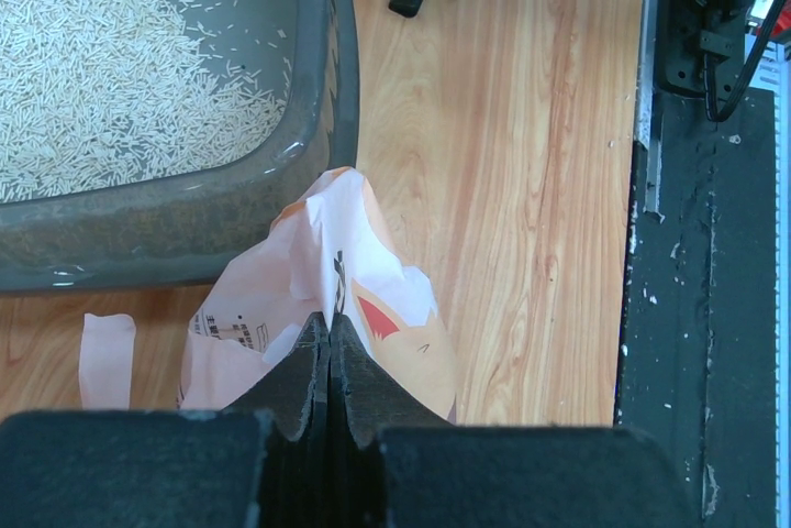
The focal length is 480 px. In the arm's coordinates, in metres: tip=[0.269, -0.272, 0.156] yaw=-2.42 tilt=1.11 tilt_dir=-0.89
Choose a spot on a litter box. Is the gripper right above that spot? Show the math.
Litter box: pixel (155, 231)
Going straight down, the gripper lands at: (304, 346)
Gap right in the image: about -0.069 m
Gap up in the image: about 0.042 m
Image right, in the arm's axes = (cos(yaw), sin(yaw)) = (cos(-2.42), sin(-2.42)) = (-0.751, -0.661)
Image up, in the arm's axes = (-sin(yaw), cos(yaw)) = (0.661, -0.751)
Move = gap right * image right + gap up * image up = -0.069 * (-0.751, -0.661) + 0.042 * (0.661, -0.751) = (0.080, 0.014) m
Goal = tip + move = (0.269, -0.272) + (0.080, 0.014) = (0.349, -0.258) m
Length of the move = sqrt(0.080^2 + 0.014^2) = 0.081 m
Lined up (within 0.02 m)? 0.081 >= 0.02, so no
